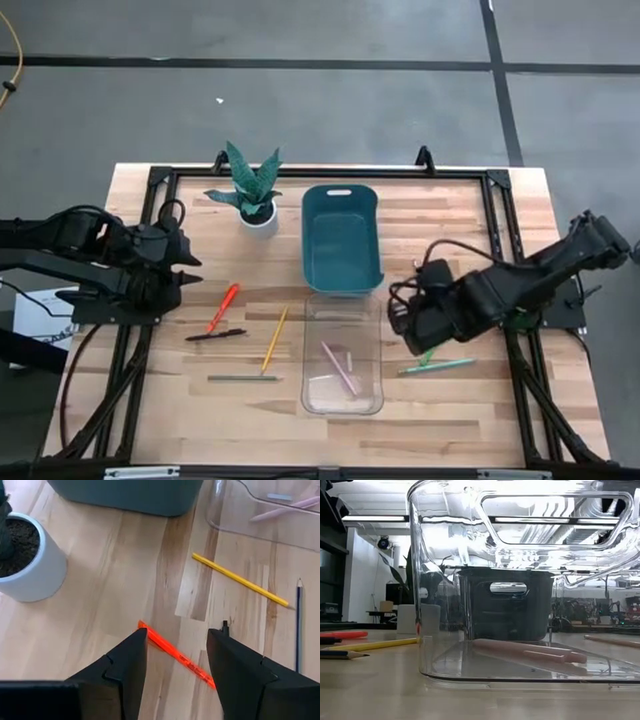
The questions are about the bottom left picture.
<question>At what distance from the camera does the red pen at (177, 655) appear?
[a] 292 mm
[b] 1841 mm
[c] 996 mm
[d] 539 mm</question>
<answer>[a] 292 mm</answer>
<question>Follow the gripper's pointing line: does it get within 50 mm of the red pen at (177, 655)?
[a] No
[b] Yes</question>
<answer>[a] No</answer>
